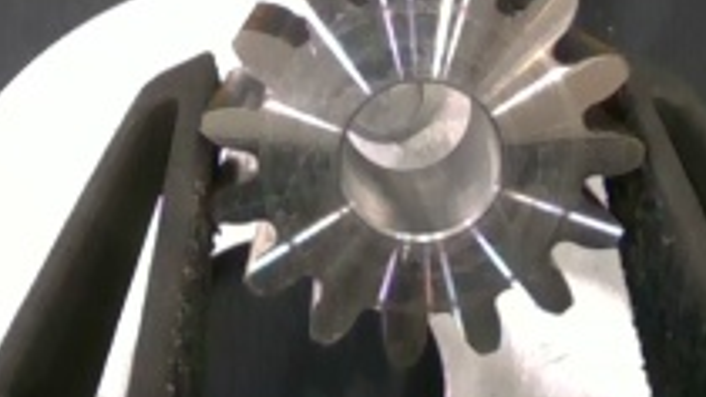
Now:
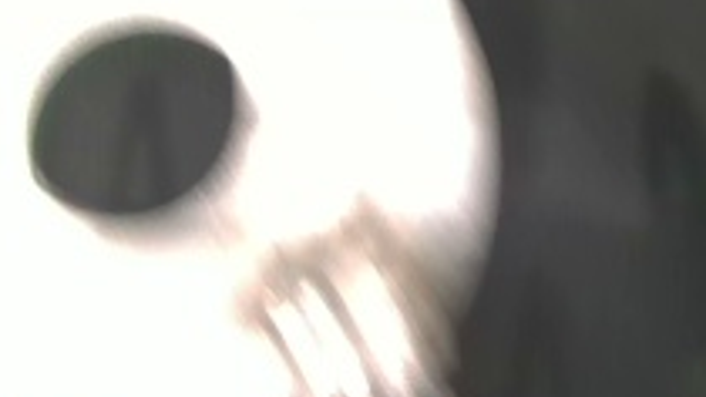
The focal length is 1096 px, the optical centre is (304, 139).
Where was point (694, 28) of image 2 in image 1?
out of view
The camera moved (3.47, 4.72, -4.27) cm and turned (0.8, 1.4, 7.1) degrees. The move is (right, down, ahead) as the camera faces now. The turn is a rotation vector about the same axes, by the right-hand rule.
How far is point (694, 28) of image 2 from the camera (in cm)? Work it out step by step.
Match in image 1: out of view, so can't triangulate
Depth by eye: about 21.7 cm
